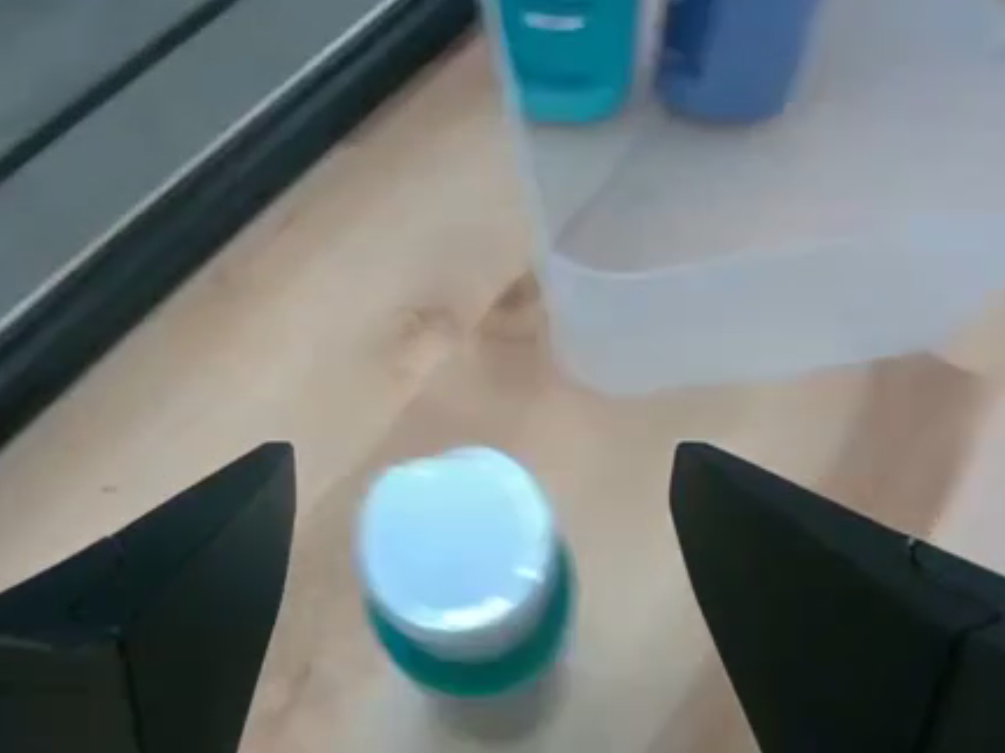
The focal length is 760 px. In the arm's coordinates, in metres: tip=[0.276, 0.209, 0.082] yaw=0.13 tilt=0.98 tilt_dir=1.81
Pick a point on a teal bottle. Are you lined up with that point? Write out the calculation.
Teal bottle: pixel (462, 576)
Going straight down, the gripper lands at: (513, 540)
Gap right in the image ~ -0.009 m
Gap up in the image ~ -0.006 m
Image right, in the arm's axes = (cos(yaw), sin(yaw)) = (cos(0.13), sin(0.13)) = (0.992, 0.130)
Image up, in the arm's axes = (-sin(yaw), cos(yaw)) = (-0.130, 0.992)
Move = gap right * image right + gap up * image up = -0.009 * (0.992, 0.130) + (-0.006) * (-0.130, 0.992) = (-0.008, -0.007) m
Target = tip + move = (0.276, 0.209) + (-0.008, -0.007) = (0.268, 0.202) m
Length of the move = sqrt((-0.008)**2 + (-0.007)**2) = 0.011 m
Lined up (within 0.02 m)? 0.011 < 0.02, so yes
